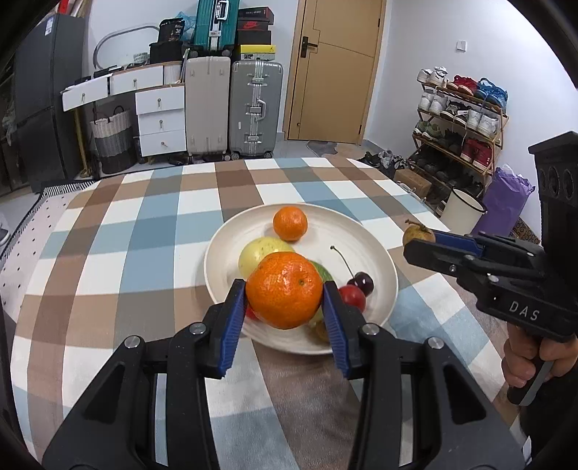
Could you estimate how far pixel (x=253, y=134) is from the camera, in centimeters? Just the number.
144.1
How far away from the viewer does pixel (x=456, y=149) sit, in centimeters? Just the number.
109.2
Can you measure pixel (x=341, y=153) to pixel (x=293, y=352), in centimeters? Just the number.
207.3
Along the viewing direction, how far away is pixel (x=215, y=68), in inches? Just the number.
42.6
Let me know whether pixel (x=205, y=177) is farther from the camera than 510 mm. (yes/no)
No.
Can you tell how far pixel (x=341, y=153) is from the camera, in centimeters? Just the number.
197.4
